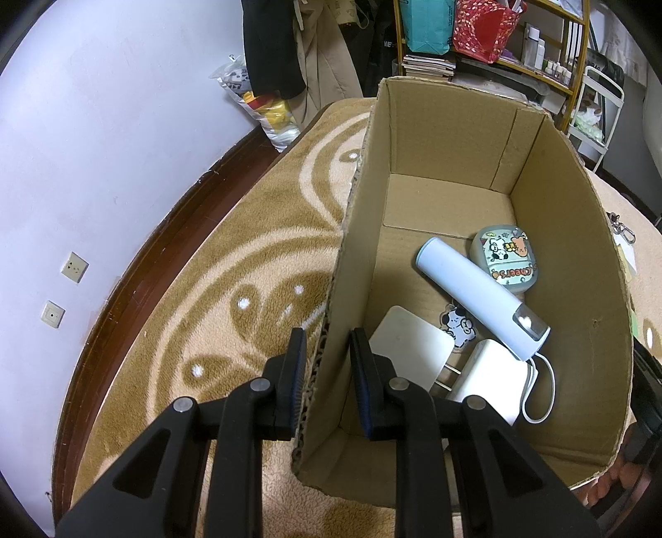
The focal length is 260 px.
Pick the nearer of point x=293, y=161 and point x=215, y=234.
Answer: point x=215, y=234
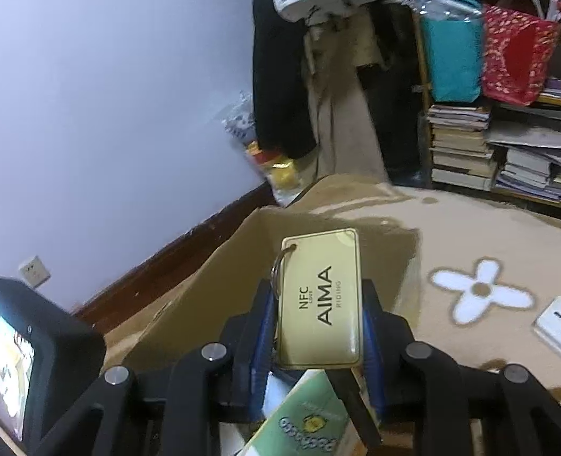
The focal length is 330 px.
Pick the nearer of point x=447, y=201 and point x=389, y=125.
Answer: point x=447, y=201
